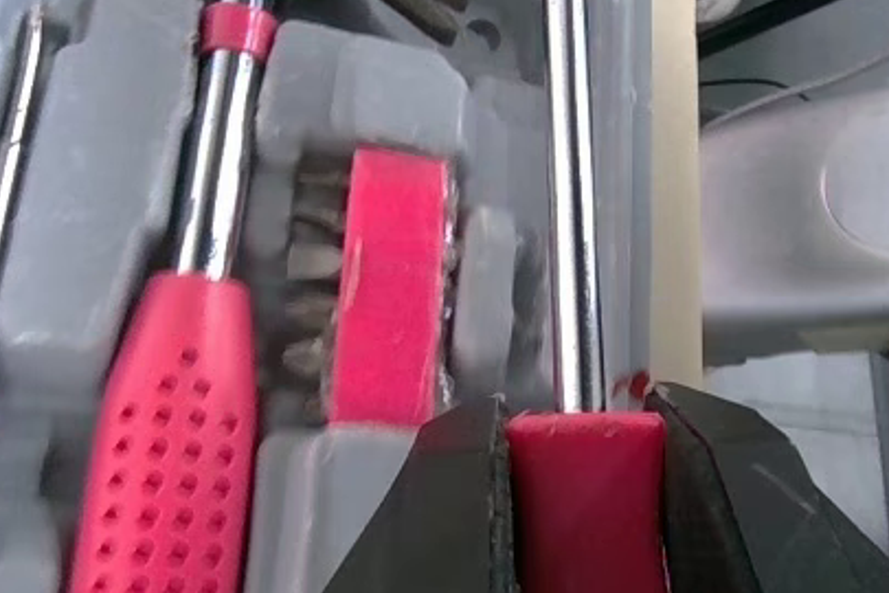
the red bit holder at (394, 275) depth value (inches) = 5
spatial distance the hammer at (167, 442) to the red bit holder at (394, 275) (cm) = 4
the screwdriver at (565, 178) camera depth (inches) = 4
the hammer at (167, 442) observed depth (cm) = 11
